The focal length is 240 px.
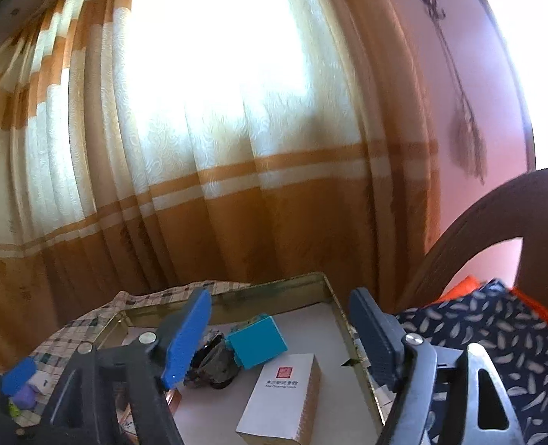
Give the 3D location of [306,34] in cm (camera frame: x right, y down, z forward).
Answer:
(6.7, -40.5, 38.4)

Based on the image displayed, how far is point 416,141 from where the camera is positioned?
0.332 metres

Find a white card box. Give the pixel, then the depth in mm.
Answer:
(280,400), 126 mm

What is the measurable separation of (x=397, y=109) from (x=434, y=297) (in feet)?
1.107

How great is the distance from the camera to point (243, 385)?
175mm

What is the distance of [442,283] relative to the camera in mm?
331

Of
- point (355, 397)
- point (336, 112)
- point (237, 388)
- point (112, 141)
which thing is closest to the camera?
point (355, 397)

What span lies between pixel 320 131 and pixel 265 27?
293 millimetres

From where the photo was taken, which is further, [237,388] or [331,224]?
[331,224]

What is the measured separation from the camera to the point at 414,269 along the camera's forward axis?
0.396 m

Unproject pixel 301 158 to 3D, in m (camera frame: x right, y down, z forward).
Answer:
(0.059, -0.138, 0.490)

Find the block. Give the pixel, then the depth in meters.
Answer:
(257, 342), 0.165 meters

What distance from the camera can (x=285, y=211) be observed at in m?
0.485

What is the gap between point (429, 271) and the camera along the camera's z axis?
13.02 inches

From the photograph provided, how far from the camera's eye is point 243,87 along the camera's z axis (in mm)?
428

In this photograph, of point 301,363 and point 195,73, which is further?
point 195,73

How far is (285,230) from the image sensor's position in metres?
0.494

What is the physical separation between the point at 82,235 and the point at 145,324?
2.270 feet

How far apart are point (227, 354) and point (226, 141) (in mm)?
449
